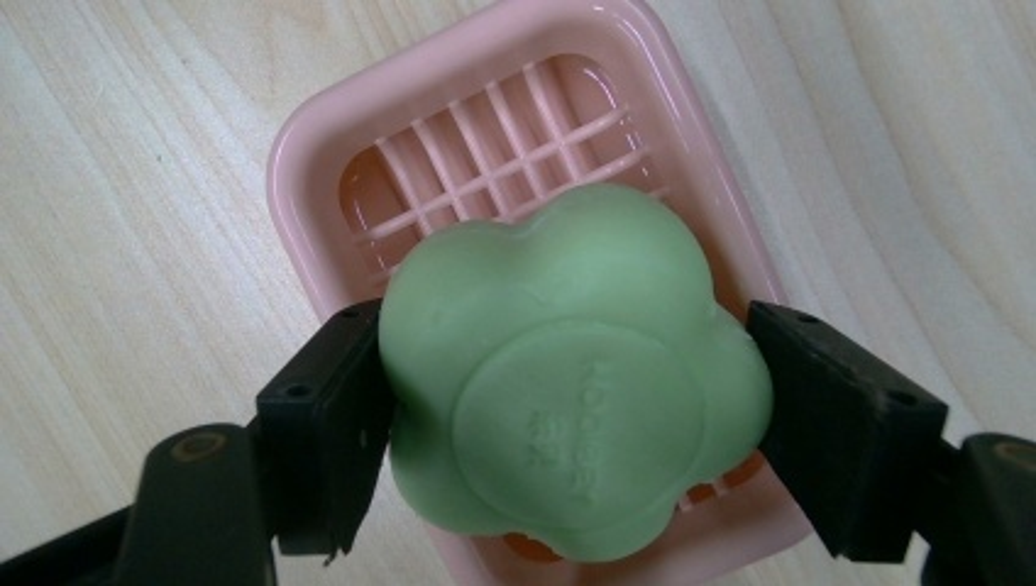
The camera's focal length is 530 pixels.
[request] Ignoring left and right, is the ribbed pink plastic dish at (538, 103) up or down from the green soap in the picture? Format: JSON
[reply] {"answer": "up"}
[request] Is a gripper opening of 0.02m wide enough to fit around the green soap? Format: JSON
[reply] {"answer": false}
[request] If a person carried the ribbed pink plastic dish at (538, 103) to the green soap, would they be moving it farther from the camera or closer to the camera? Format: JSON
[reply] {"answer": "closer"}
